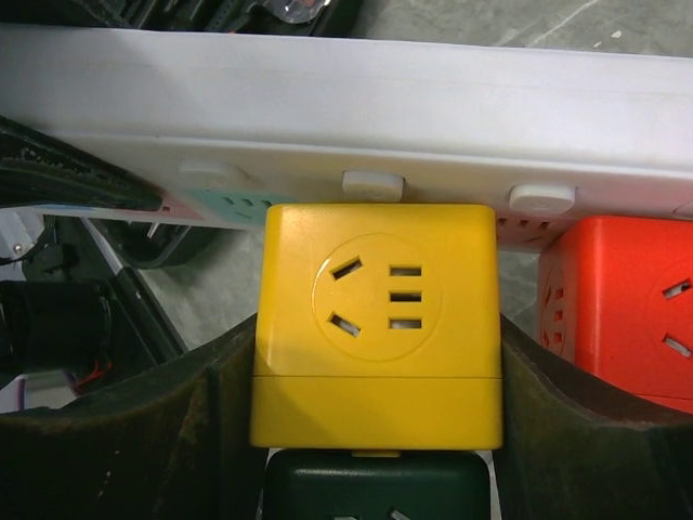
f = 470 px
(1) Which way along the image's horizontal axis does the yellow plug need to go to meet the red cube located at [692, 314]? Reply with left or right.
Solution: right
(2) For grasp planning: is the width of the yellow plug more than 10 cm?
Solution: no
